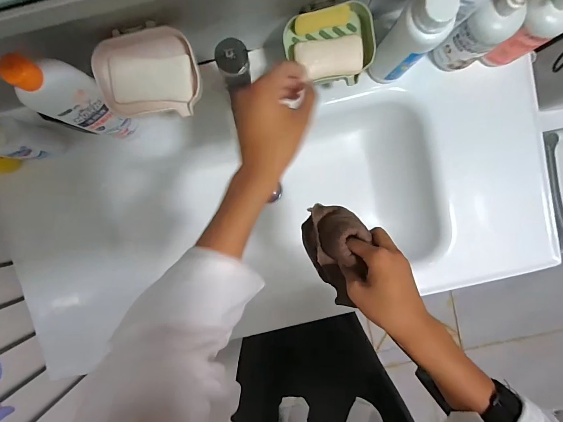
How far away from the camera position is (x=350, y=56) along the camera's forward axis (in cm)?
47.0

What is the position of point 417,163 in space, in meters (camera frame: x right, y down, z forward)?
(0.261, -0.089, 0.600)

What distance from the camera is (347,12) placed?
45.7 centimetres

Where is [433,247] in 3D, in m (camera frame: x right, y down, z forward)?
(0.297, 0.074, 0.600)

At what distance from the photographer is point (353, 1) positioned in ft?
1.47

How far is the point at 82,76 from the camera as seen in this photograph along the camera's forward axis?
1.218 ft

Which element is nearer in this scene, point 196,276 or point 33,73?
point 196,276

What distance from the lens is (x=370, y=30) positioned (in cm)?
45.7

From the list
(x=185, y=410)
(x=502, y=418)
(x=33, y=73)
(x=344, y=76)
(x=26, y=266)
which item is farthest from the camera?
(x=26, y=266)

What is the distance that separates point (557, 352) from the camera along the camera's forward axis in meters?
1.45

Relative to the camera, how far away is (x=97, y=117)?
43.4cm

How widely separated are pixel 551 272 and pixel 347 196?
1.34 metres

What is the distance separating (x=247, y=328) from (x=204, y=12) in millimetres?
531

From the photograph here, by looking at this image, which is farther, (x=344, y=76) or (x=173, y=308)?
(x=344, y=76)

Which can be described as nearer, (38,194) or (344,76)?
(344,76)

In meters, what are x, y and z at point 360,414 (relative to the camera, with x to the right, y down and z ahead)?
(0.114, 0.299, 0.430)

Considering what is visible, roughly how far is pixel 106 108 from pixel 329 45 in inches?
13.15

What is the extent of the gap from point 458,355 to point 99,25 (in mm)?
596

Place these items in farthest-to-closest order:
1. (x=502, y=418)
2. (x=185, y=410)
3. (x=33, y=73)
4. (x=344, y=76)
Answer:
(x=344, y=76) → (x=33, y=73) → (x=502, y=418) → (x=185, y=410)

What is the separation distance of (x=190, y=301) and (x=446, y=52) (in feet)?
1.80

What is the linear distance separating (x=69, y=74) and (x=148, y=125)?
26.3 cm

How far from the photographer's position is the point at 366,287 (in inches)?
12.73

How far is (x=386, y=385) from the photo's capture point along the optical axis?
0.58 metres
